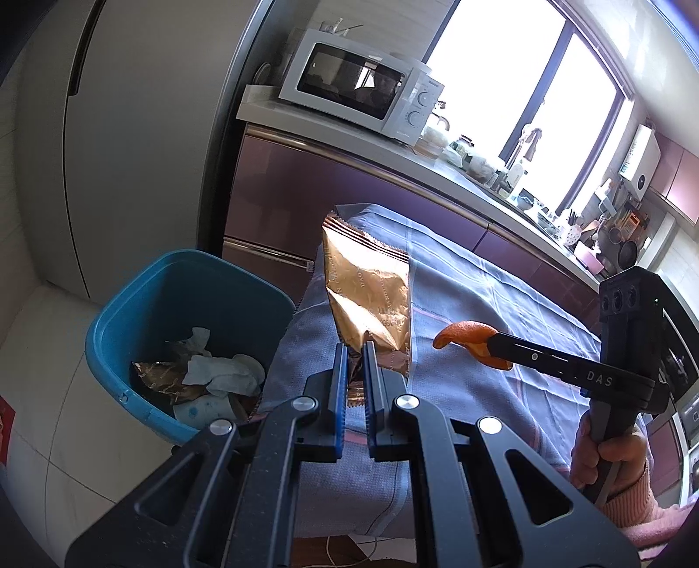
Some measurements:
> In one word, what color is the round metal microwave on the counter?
White, though the microwave is boxy rather than round.
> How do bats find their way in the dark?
Many bats make high-pitched calls and listen for the echoes.
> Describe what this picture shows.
A gripper holds a shiny copper-colored packet over a cloth-covered table in a kitchen, beside a bin with trash in it, while a hand holds another gripper with a piece of orange peel at its tip.
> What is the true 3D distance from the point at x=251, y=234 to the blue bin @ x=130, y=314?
0.509 m
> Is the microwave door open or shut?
It is shut.
